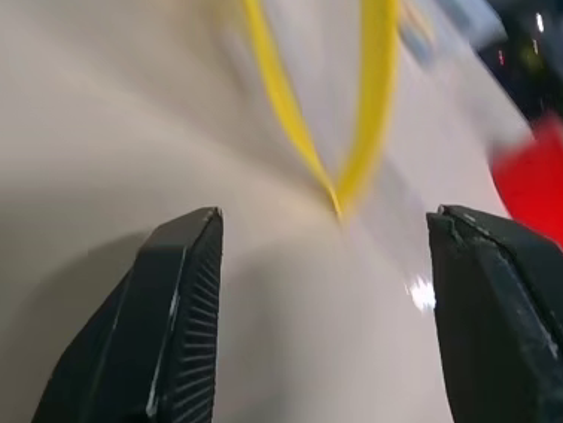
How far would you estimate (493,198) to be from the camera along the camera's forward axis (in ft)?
1.092

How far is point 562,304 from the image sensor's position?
2.63 inches

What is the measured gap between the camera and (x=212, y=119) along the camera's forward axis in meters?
0.154

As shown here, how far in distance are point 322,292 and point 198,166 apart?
0.042m

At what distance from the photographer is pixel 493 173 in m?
0.357

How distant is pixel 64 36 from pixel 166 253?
0.255 ft

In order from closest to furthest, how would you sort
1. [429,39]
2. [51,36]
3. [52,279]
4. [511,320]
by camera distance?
[511,320]
[52,279]
[51,36]
[429,39]

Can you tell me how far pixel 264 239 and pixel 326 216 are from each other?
0.033 meters

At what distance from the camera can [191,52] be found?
16.5 centimetres

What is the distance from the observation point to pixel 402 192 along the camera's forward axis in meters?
0.211

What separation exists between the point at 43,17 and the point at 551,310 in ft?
0.387

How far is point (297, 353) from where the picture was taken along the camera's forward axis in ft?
0.398

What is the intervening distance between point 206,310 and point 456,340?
35 millimetres

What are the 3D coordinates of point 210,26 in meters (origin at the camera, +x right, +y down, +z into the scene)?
(-0.022, -0.058, 0.180)

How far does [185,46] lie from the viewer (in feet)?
0.542

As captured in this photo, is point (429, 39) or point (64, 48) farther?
point (429, 39)

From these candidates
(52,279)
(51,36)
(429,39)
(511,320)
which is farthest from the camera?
(429,39)

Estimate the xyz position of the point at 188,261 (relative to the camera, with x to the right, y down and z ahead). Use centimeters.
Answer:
(-1.2, 0.6, 7.6)

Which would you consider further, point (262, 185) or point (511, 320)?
point (262, 185)

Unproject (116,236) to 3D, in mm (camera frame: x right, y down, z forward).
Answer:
(-30, 4, 107)

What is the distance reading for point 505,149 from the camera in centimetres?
42.9

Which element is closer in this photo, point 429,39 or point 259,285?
point 259,285

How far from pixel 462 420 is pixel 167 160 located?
81 mm
